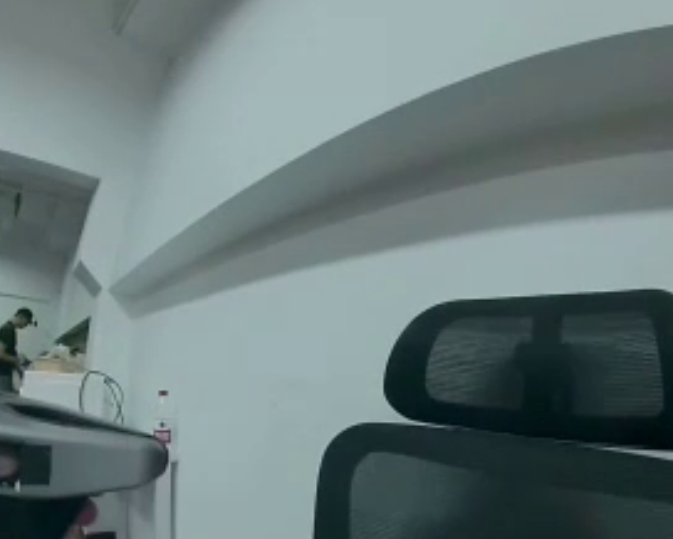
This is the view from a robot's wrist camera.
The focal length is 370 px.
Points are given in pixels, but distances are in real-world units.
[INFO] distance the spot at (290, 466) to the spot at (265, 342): 0.299 metres
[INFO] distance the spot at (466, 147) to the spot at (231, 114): 0.716 metres
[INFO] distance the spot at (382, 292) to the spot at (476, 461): 0.361 metres
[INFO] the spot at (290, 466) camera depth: 0.701 metres
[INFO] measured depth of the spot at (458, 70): 0.487 metres
